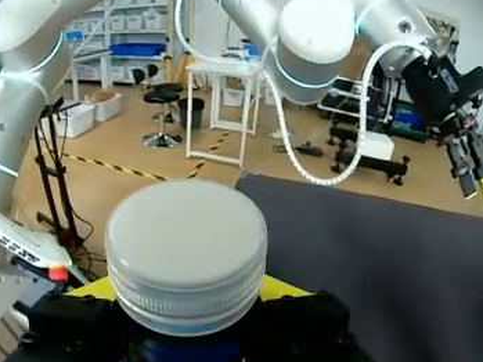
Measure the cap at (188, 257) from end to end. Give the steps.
True size ≈ 4.0 cm
Edge pixels: (108, 257), (265, 257)
Size in pixels = 265 - 108 = 157 px
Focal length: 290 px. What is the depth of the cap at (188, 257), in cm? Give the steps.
Depth = focal length × true size / size in pixels = 290 × 4.0 / 157 = 7.4 cm
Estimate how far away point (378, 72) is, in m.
2.037
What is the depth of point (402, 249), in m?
0.410
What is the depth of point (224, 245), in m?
0.072
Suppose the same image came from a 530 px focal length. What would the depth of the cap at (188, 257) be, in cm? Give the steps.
Depth = focal length × true size / size in pixels = 530 × 4.0 / 157 = 13.5 cm
